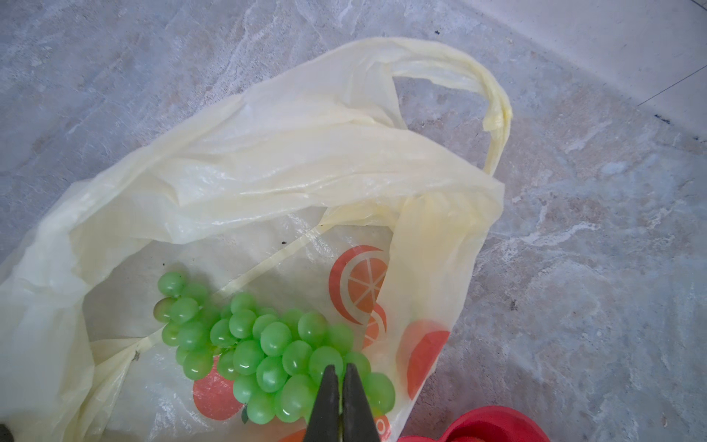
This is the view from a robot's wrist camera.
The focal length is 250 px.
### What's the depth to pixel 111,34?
roughly 24.2 centimetres

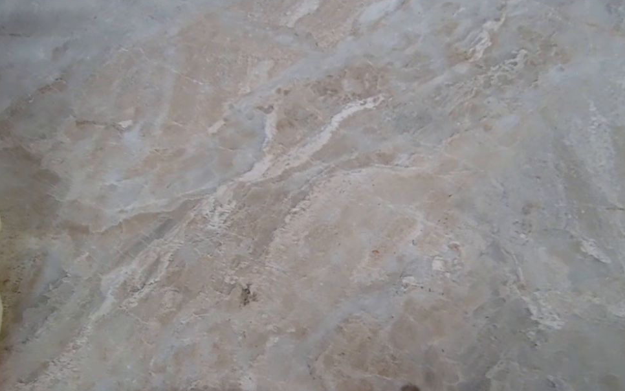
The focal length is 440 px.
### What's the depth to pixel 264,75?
roughly 28.1 centimetres

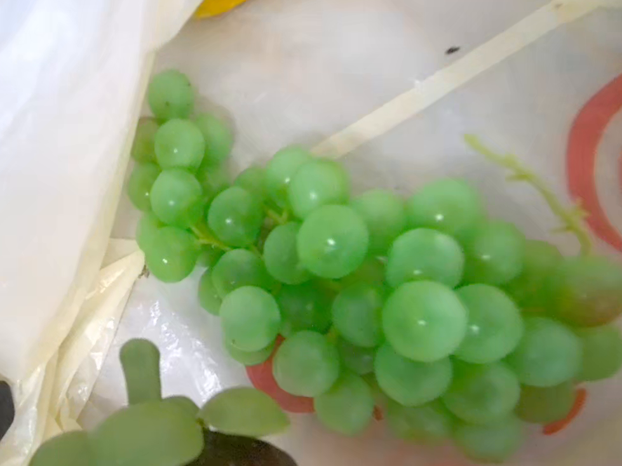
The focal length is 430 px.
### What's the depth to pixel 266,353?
roughly 13.9 centimetres

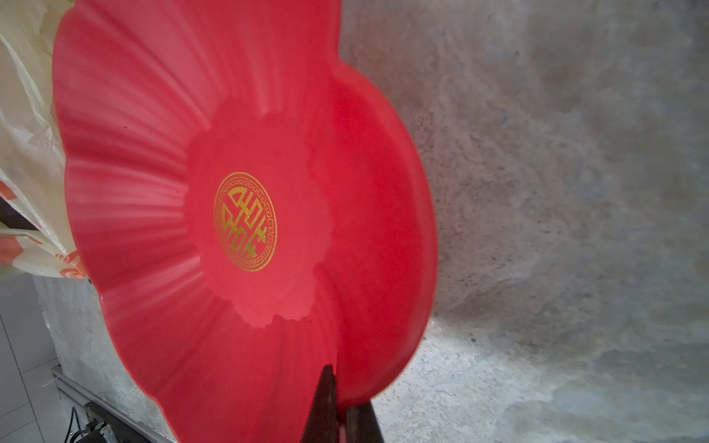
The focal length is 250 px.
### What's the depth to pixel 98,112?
roughly 16.0 centimetres

